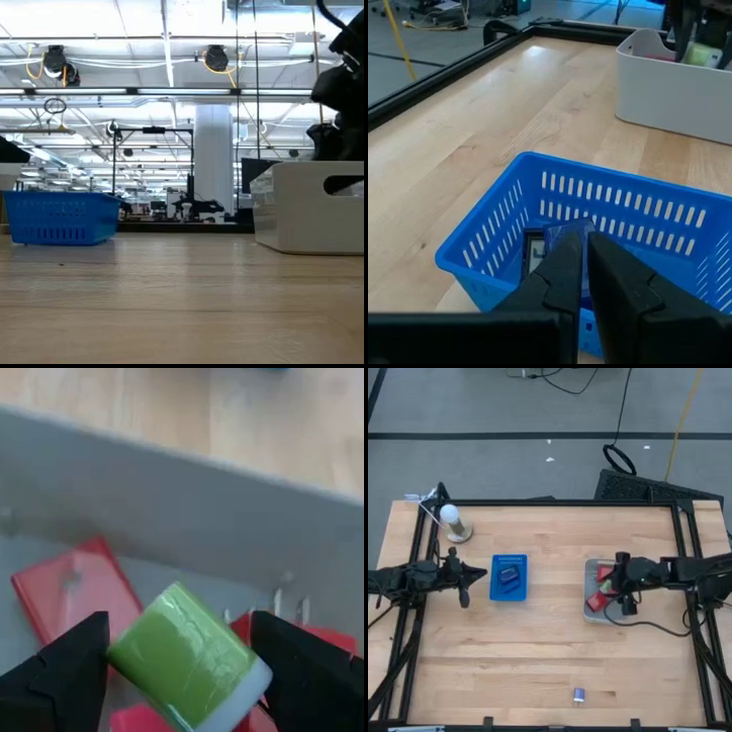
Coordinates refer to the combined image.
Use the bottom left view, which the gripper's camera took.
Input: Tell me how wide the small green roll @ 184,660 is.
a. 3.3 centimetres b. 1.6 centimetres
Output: a
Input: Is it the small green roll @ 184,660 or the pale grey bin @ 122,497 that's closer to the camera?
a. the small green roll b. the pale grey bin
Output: a
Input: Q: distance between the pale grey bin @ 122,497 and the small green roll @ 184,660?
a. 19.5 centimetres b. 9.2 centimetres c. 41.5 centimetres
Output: b
